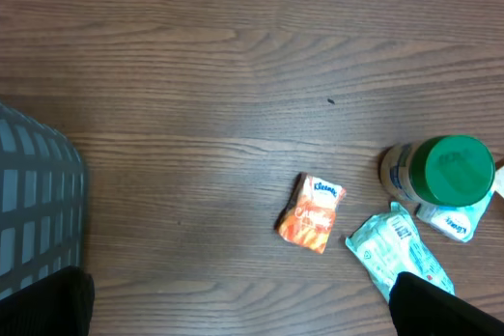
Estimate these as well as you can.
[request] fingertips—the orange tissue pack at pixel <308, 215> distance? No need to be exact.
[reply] The fingertips are 24 centimeters from the orange tissue pack at pixel <308, 215>.
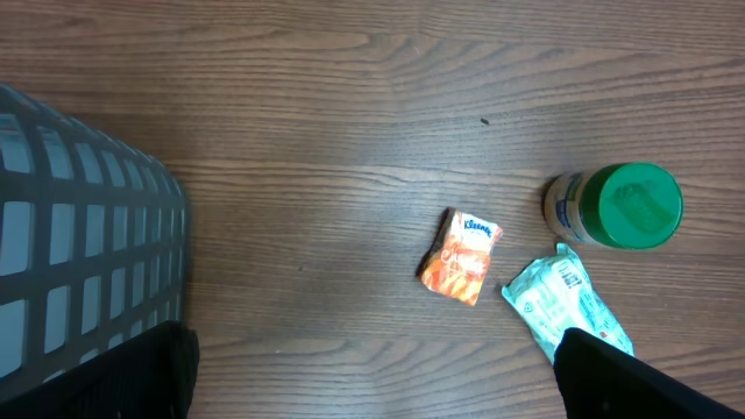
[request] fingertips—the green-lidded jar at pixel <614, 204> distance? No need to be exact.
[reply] The fingertips are 26 centimeters from the green-lidded jar at pixel <614, 204>.
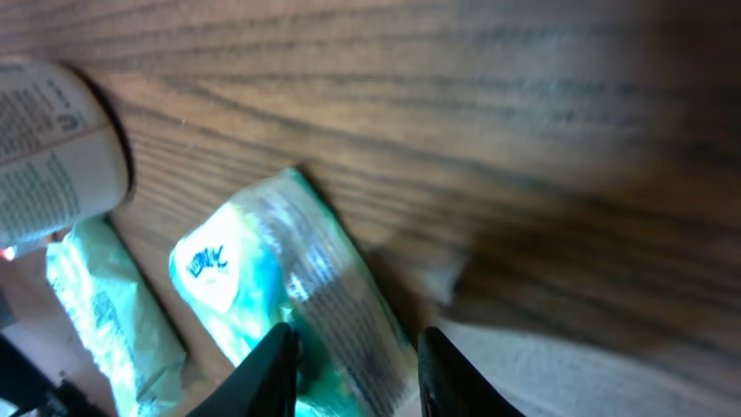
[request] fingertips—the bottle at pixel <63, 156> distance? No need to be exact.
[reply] The fingertips are 13 centimeters from the bottle at pixel <63, 156>.
